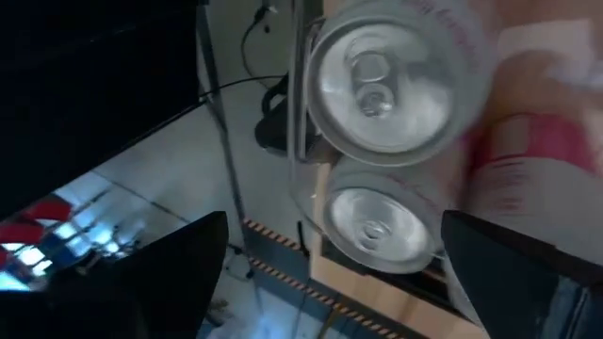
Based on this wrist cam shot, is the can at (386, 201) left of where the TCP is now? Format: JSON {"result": false}
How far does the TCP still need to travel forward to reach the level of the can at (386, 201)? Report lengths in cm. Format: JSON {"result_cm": 1.8}
